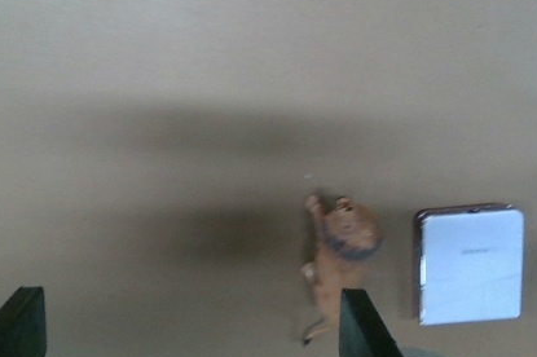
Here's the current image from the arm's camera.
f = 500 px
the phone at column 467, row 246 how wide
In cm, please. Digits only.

8.0

